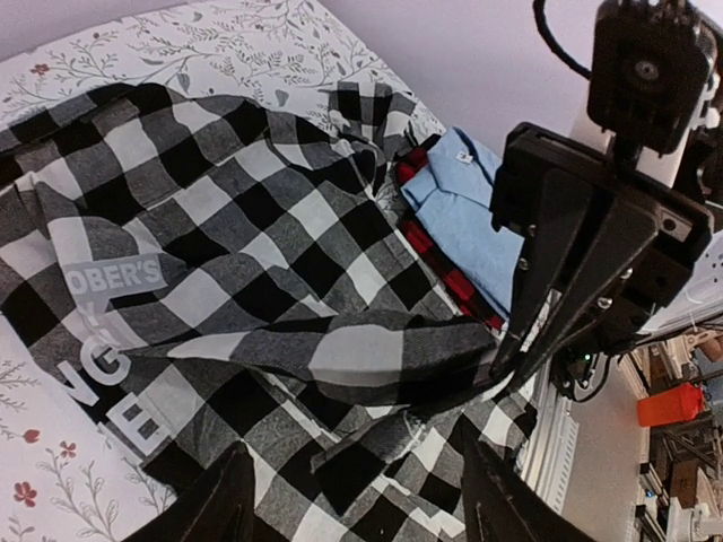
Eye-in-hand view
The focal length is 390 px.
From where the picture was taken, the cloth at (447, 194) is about 43 cm away.
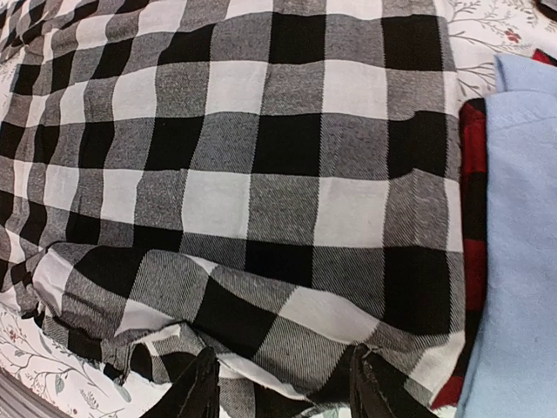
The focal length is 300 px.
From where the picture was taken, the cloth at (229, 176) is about 17 cm away.
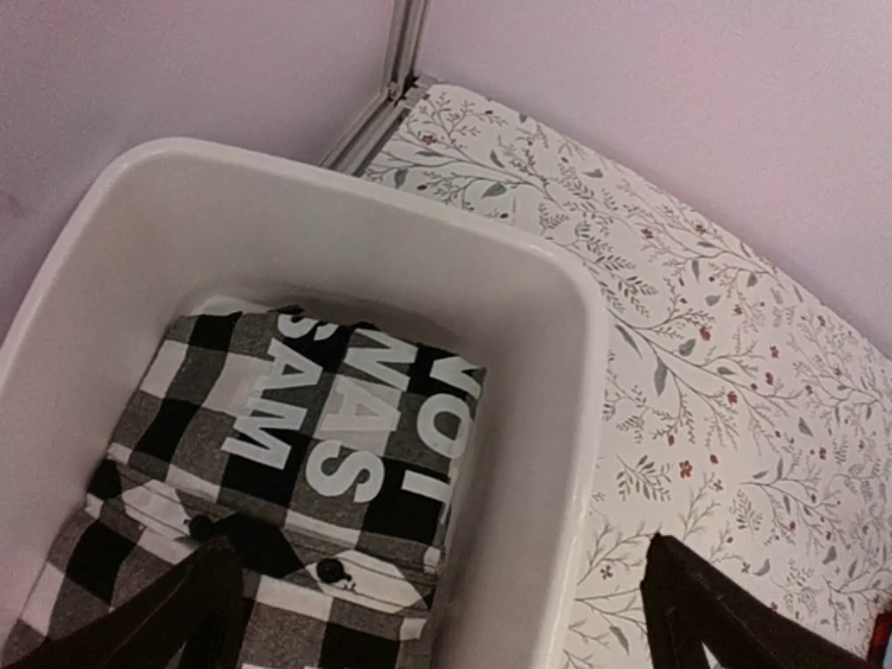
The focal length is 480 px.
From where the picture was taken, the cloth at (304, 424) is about 23 cm away.
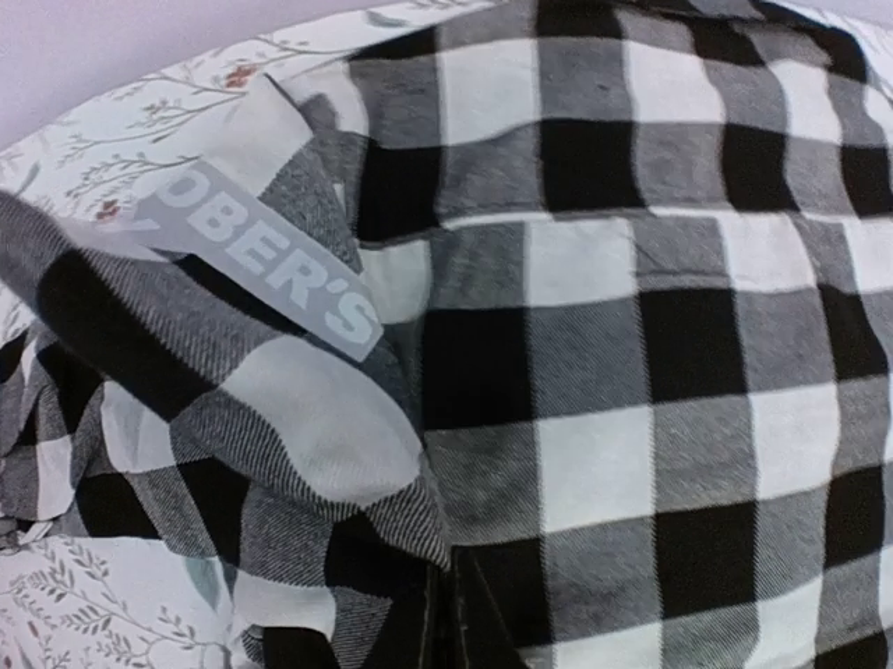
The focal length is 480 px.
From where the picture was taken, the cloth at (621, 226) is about 16 cm away.
